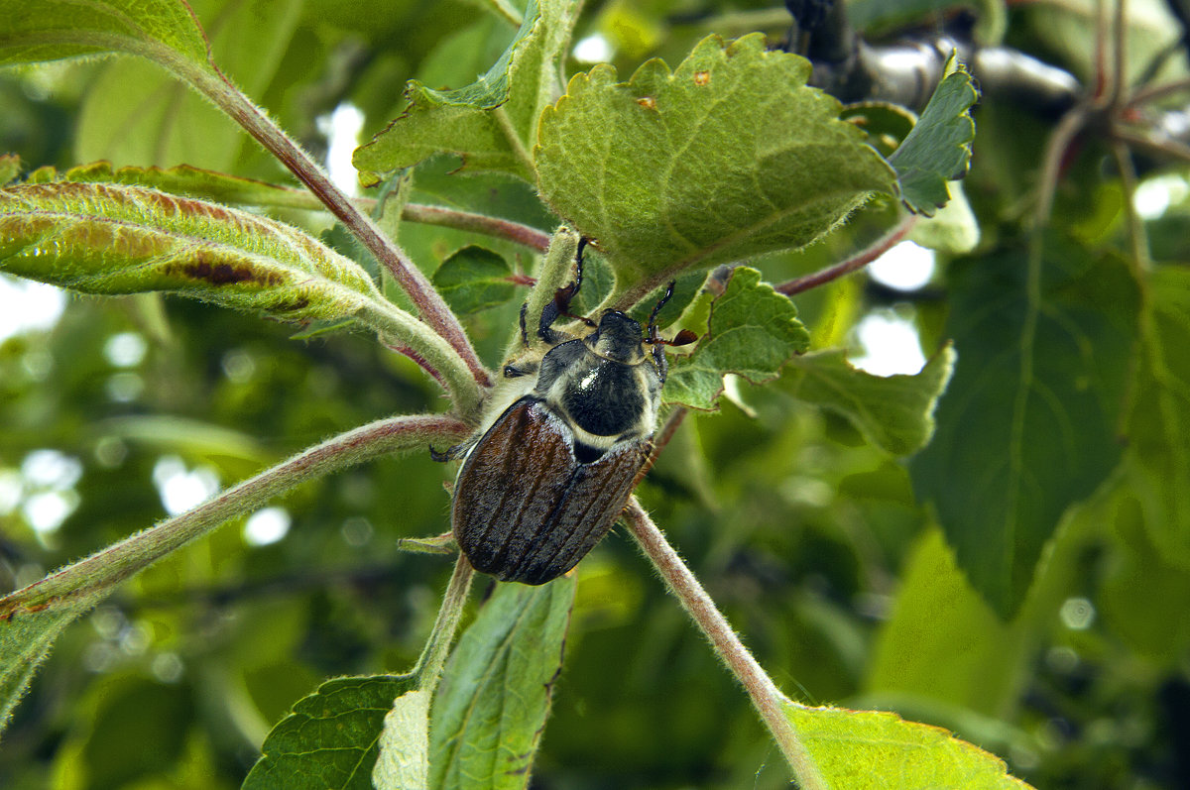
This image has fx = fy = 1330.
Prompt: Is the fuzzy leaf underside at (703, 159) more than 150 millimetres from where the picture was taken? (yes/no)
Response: no

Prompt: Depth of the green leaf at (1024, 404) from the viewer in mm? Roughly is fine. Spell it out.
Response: one hundred ninety-eight millimetres

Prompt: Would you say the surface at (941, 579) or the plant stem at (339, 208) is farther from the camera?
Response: the surface at (941, 579)

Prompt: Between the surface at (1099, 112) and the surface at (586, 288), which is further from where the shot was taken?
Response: the surface at (1099, 112)

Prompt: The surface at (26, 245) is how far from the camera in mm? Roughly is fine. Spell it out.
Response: one hundred millimetres

